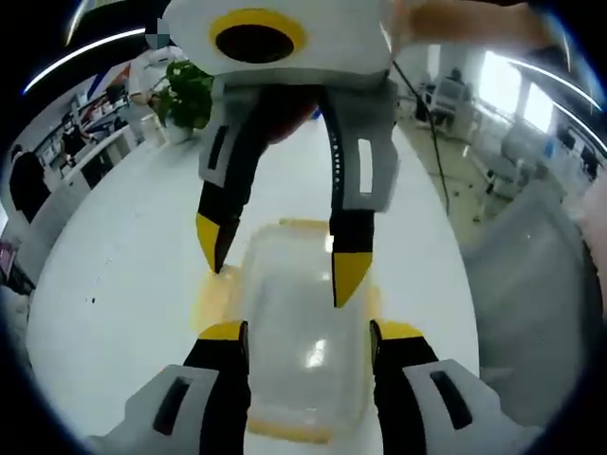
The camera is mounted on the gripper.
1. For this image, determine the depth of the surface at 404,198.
Around 32.2 cm.
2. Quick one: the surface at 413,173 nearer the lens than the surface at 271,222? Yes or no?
No.
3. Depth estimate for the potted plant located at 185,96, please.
The depth is 36.7 cm.
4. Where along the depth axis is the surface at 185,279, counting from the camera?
About 22.5 cm.
